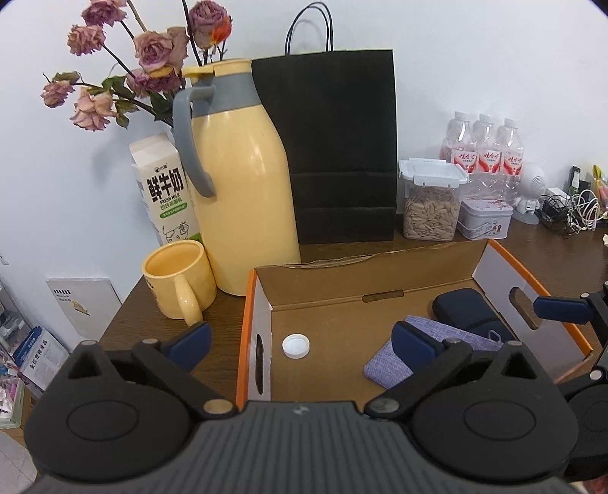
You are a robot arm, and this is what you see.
Question: Looking at the white cap at (296, 345), how wide is it?
A: 4.5 inches B: 2.3 inches C: 1.2 inches
Answer: C

Question: Work out how far the yellow jug is from the camera's viewpoint.
A: 3.1 inches B: 6.1 inches C: 11.7 inches
Answer: C

